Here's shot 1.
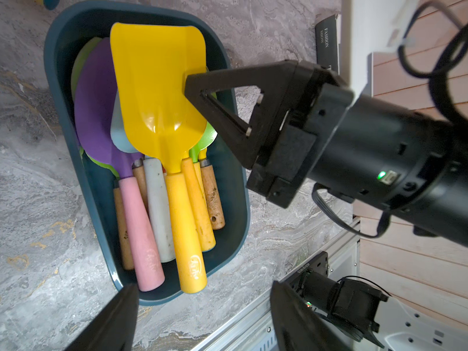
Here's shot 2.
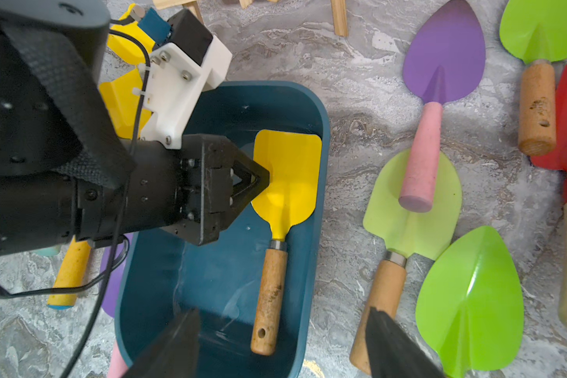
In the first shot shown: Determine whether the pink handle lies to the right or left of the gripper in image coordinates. left
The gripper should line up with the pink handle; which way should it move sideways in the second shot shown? right
